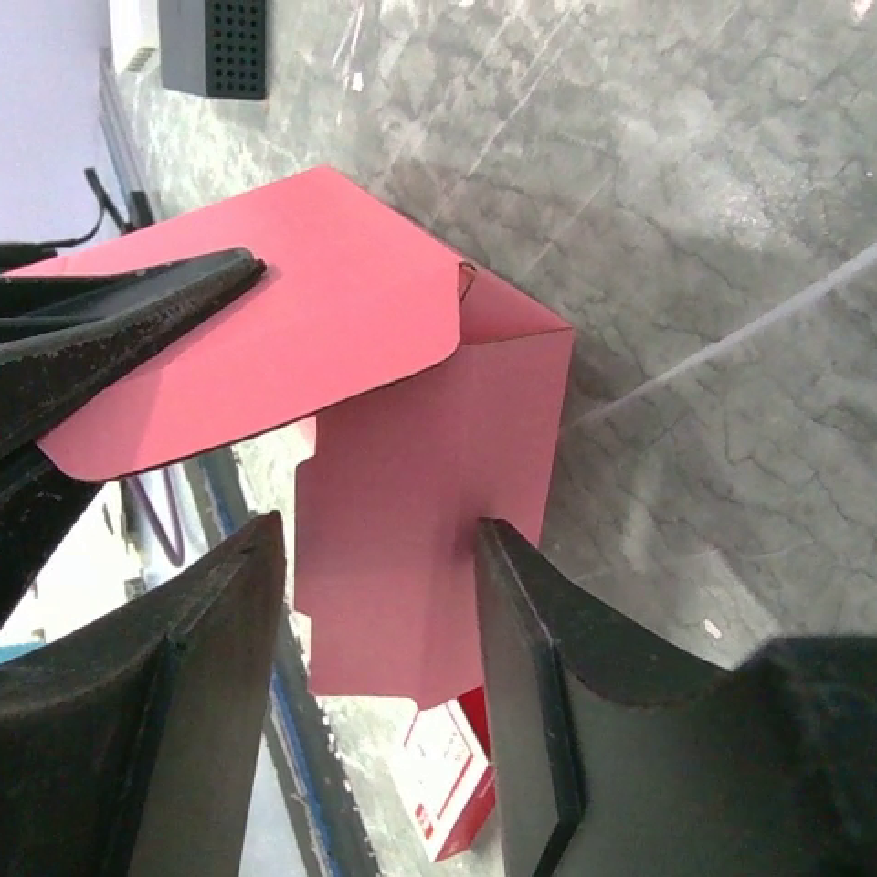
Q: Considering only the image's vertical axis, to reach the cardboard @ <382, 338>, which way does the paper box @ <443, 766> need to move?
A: Up.
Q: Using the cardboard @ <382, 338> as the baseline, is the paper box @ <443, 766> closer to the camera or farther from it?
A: Farther.
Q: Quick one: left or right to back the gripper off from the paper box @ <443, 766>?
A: Left.
